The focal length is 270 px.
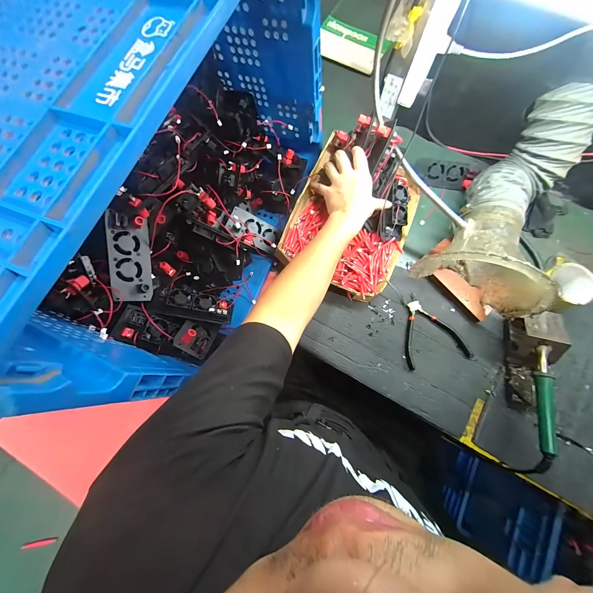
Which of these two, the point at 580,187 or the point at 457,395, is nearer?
the point at 457,395

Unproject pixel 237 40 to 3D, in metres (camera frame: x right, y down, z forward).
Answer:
(-0.097, -0.425, 0.440)

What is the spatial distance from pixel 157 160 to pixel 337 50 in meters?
0.688

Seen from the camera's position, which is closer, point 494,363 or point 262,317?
point 262,317

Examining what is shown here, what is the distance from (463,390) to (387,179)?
439mm

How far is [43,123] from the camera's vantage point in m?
0.215

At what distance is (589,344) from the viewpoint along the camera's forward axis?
0.542m

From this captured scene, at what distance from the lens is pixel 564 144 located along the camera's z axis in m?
0.478

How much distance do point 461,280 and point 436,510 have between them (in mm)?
832

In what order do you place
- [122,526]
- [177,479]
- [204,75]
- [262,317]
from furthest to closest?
[204,75], [262,317], [177,479], [122,526]

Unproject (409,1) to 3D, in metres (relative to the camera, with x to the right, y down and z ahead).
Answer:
(0.186, -0.483, 0.434)

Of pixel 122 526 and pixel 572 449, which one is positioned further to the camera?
pixel 572 449

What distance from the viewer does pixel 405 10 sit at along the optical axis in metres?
0.441

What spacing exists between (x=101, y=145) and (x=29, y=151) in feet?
0.216

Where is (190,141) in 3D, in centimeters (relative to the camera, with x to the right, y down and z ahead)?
(-18.6, -27.1, 46.6)

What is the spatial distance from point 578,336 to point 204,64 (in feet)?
2.913

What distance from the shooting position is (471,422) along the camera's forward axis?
49.8cm

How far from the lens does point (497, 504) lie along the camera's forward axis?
66.8 centimetres

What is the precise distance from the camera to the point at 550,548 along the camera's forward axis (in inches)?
20.85

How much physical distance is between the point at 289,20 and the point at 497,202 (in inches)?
18.05

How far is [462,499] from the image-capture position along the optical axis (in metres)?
0.838

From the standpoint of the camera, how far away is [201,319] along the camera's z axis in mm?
480

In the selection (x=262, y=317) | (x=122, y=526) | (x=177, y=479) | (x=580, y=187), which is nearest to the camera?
(x=122, y=526)
